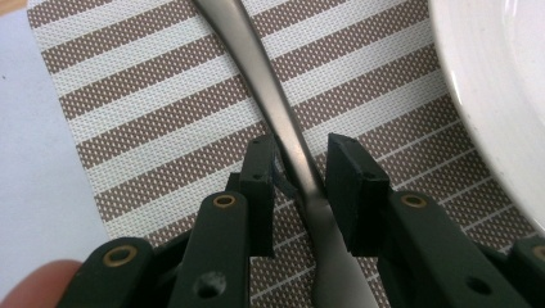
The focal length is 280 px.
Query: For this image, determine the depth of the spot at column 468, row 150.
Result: approximately 111 mm
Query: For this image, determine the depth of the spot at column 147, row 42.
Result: approximately 120 mm
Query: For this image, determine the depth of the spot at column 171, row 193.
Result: approximately 109 mm
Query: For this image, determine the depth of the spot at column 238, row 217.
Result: approximately 62 mm
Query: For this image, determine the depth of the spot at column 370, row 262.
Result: approximately 103 mm
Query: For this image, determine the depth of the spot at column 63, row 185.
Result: approximately 109 mm
